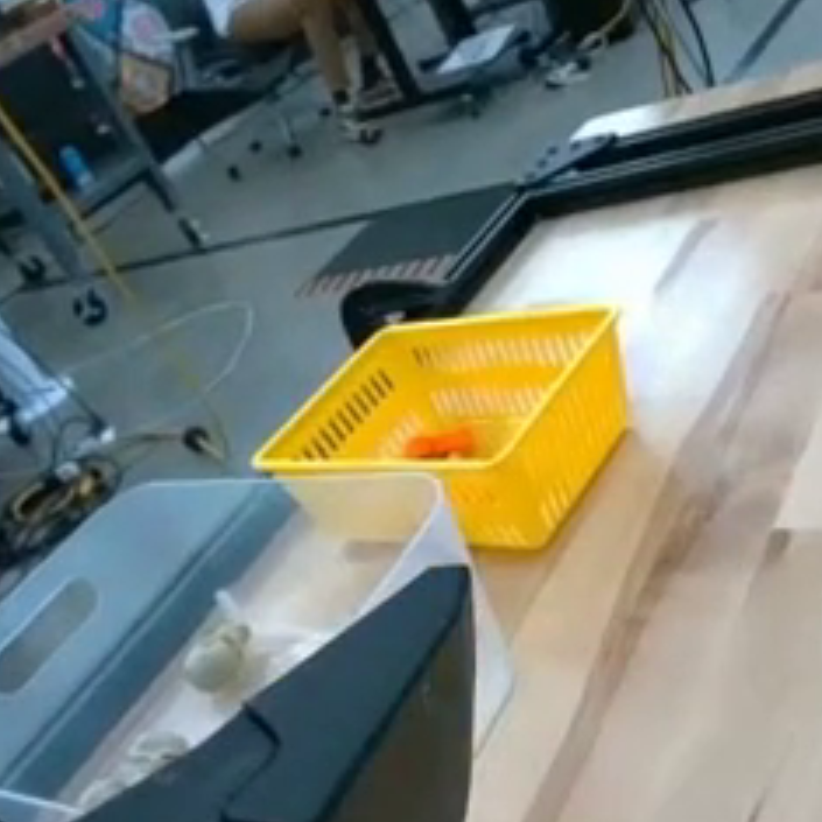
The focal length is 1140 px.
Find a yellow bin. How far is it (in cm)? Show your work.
Location: (508, 376)
Edges: (285, 428), (624, 428)
Apparent size = 624 − 285 = 339 px
Actual size ≈ 16.1 cm
Distance = focal length × actual size / apparent size = 1140 × 16.1 / 339 = 54.1 cm
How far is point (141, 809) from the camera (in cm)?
6.2
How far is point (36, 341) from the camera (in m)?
4.551
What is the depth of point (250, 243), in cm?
442.9
